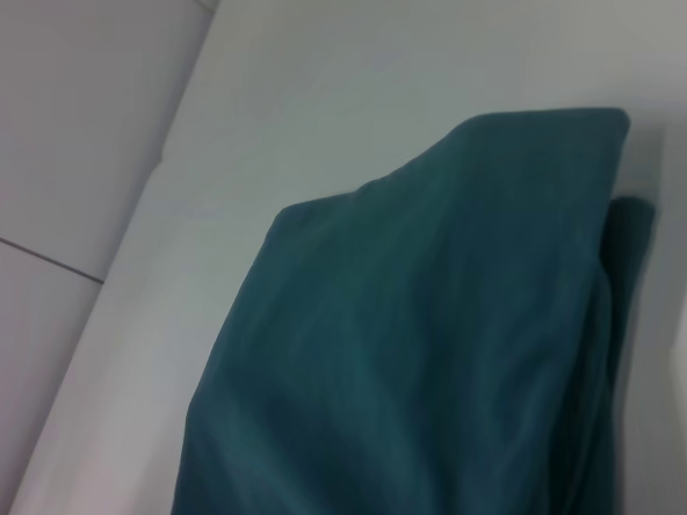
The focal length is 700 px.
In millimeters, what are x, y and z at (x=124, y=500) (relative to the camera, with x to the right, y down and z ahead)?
(-163, 181, 528)

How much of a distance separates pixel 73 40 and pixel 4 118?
12.2 cm

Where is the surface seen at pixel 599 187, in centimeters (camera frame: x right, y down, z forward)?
(10.1, -2.8, 27.9)

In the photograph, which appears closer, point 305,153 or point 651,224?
point 651,224

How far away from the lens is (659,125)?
0.928 feet

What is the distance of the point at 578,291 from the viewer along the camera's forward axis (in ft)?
0.843

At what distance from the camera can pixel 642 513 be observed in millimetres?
225

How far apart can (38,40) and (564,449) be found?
0.739 metres

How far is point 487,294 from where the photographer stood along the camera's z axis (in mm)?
282

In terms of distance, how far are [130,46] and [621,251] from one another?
0.718 metres

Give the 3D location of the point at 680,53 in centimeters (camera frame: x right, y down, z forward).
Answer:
(13.8, -8.3, 29.0)

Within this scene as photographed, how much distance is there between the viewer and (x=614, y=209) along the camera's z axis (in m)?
0.283

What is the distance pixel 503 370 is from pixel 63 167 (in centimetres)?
66.5

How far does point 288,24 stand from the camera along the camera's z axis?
2.208 ft

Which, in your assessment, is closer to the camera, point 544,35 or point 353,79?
point 544,35

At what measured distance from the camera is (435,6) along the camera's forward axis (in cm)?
46.6

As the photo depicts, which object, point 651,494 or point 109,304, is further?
point 109,304

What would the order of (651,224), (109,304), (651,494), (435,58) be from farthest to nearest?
1. (109,304)
2. (435,58)
3. (651,224)
4. (651,494)

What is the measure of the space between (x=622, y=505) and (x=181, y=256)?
0.485m

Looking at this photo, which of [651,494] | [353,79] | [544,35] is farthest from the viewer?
[353,79]

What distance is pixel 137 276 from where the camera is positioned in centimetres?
71.9

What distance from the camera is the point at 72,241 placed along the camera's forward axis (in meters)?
0.799

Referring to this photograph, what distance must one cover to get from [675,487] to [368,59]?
0.372 meters
